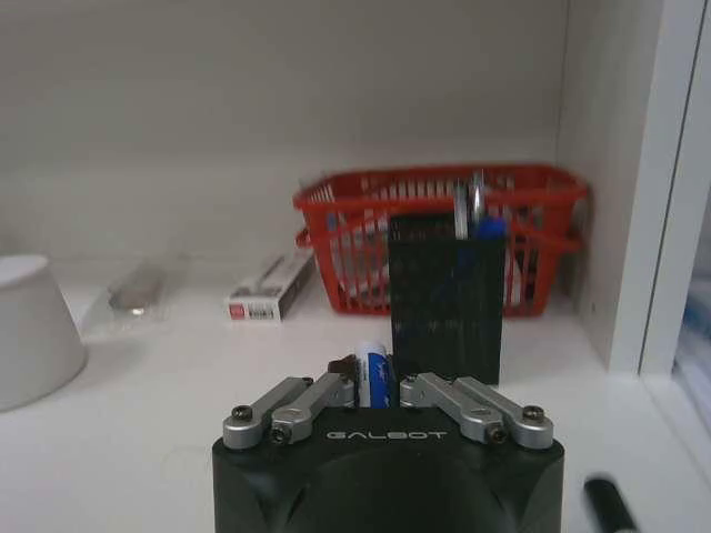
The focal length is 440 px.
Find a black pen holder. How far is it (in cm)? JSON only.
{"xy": [444, 298], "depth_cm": 27.7}
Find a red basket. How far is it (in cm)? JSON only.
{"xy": [431, 204], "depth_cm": 33.1}
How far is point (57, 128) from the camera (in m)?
0.615
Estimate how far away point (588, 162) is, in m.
0.357
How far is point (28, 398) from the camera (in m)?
0.323
